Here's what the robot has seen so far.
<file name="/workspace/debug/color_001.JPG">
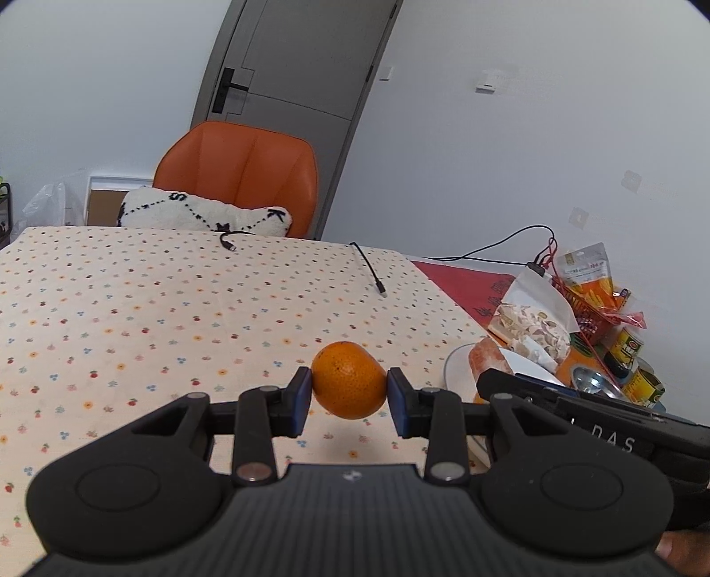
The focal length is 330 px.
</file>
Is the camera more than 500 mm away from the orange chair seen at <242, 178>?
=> Yes
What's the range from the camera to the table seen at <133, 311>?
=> That's 277 mm.
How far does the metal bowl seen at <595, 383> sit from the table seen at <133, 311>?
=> Around 591 mm.
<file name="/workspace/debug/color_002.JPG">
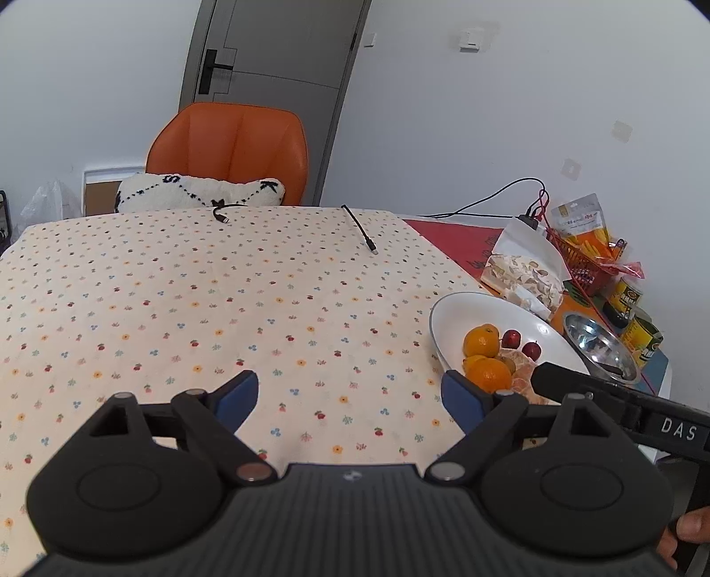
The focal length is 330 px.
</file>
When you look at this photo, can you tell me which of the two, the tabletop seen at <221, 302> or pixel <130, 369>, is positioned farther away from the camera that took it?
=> The tabletop seen at <221, 302> is deeper.
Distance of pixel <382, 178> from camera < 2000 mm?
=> Yes
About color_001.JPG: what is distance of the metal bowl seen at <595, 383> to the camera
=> The camera is 373 mm from the metal bowl seen at <595, 383>.
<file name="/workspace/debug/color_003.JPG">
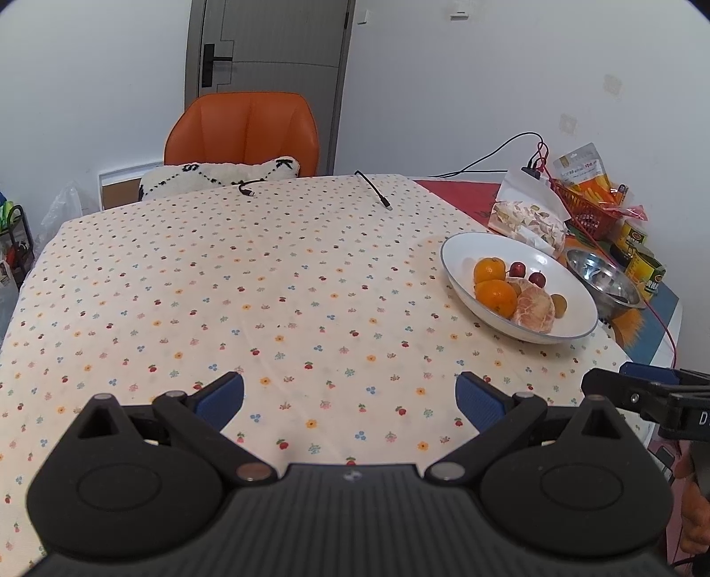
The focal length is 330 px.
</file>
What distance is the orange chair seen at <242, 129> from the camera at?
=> Approximately 884 mm.
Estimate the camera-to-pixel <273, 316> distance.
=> It's 297 mm away.
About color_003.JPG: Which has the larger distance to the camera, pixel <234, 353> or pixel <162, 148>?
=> The more distant is pixel <162, 148>.
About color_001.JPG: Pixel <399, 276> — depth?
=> 576 mm from the camera.
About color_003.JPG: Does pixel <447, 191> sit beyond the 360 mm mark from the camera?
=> Yes
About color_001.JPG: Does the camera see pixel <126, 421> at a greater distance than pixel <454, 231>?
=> No
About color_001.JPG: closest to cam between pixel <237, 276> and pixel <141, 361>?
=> The nearer one is pixel <141, 361>.
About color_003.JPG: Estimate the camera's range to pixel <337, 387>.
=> 243 mm or so.
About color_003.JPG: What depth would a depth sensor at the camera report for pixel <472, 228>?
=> Maybe 520 mm.
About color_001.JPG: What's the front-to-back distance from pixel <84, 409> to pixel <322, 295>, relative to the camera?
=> That's about 256 mm.
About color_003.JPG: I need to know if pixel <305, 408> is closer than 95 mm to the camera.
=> No
